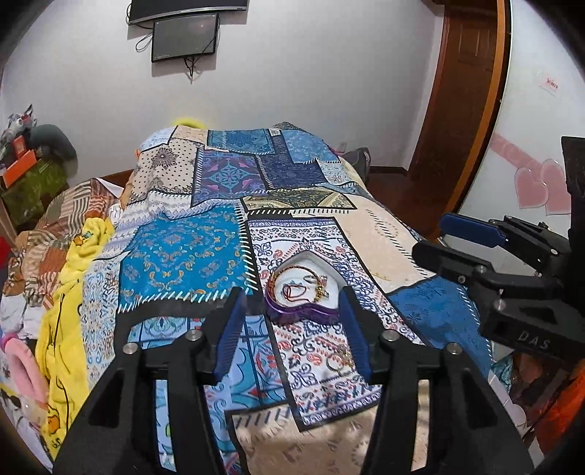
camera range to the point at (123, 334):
8.3 inches.
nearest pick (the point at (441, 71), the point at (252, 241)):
The point at (252, 241).
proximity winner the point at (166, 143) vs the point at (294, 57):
The point at (166, 143).
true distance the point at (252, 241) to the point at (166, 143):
20.7 inches.
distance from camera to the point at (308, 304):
9.4 inches.
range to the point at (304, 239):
14.9 inches.
